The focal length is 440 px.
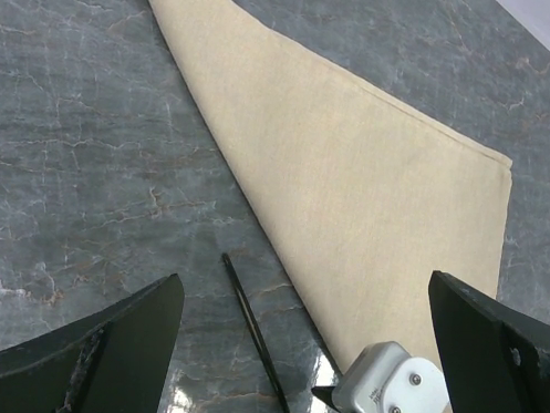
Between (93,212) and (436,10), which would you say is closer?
(93,212)

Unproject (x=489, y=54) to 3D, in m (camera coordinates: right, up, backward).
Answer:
(0.273, 0.193, -0.538)

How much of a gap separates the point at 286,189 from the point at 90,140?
15.5cm

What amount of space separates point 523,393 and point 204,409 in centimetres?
29.5

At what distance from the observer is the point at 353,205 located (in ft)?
1.345

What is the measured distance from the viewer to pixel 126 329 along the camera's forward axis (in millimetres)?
105

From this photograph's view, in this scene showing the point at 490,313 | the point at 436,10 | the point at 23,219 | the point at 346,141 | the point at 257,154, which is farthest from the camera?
the point at 436,10

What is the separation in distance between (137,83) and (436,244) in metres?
0.332

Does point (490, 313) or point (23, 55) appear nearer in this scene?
point (490, 313)

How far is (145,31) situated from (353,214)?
231 mm

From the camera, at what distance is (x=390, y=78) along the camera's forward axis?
1.479 feet

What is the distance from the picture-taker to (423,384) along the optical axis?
20.2 cm

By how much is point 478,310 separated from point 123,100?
0.953 ft

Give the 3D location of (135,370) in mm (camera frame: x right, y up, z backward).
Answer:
(-35, -41, -109)

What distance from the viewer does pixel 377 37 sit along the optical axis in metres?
0.447

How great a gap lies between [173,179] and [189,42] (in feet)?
0.351

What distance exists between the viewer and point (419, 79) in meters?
0.472

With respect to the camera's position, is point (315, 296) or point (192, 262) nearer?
point (192, 262)

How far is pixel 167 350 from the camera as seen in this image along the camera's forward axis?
13.4 cm

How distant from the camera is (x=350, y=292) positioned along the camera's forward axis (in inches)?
15.69

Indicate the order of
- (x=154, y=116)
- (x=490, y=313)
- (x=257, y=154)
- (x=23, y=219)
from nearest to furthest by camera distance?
(x=490, y=313) < (x=23, y=219) < (x=154, y=116) < (x=257, y=154)

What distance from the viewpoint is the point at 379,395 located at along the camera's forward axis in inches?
7.72

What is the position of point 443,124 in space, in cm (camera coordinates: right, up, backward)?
(19.1, 9.3, -48.3)
